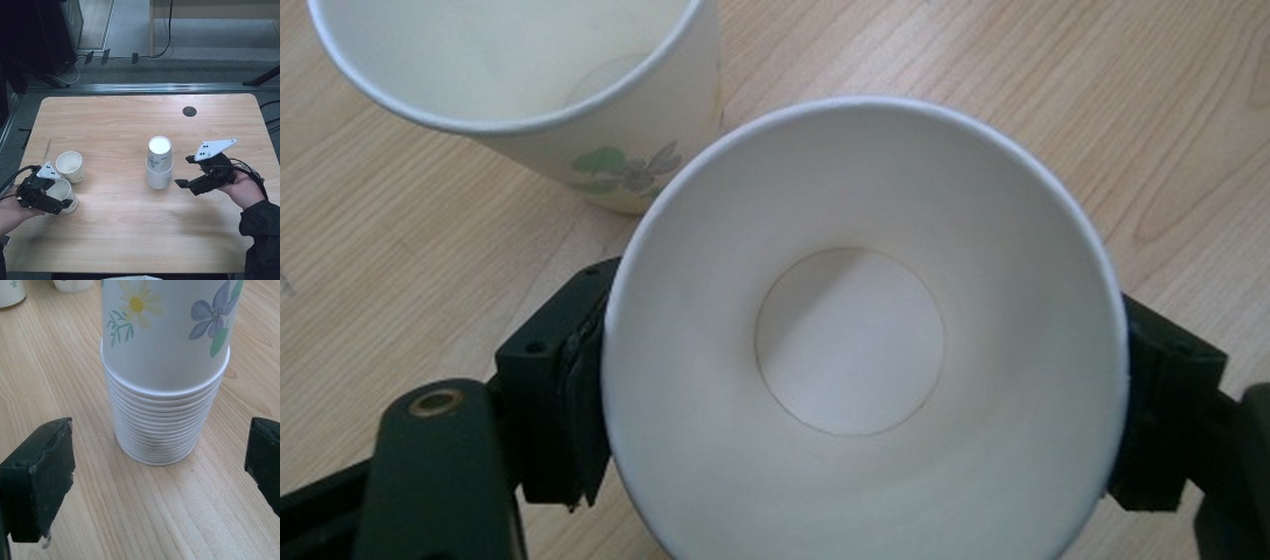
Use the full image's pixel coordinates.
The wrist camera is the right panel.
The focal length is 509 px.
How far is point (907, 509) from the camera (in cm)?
8.6
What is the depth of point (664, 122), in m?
0.100
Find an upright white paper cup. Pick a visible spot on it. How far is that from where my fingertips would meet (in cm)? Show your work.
Where the fingertips would meet: pixel (820, 288), depth ≈ 11.2 cm
Upright white paper cup: pixel (864, 339), depth ≈ 13.1 cm
Ahead = object depth − fingertip depth = 13.1 − 11.2 = 1.9 cm
Right of the fingertips ≈ 1.3 cm
Down from the fingertips ≈ 1.3 cm
Distance = √(ahead² + right² + down²) = √(1.9² + 1.3² + 1.3²) = 2.6 cm
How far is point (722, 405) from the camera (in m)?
0.101
